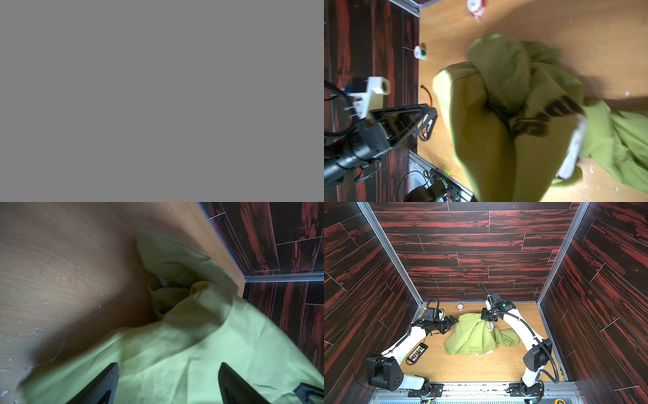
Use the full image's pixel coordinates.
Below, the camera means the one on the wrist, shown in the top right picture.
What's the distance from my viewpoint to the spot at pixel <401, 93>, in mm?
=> 599 mm
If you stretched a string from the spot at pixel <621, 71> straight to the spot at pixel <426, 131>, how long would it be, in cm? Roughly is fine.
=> 67 cm
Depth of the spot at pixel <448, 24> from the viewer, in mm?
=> 461 mm
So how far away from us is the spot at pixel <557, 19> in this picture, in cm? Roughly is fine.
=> 27 cm
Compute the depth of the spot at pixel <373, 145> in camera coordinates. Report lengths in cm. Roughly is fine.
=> 17 cm
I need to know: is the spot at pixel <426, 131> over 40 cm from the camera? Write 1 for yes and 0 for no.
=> 1
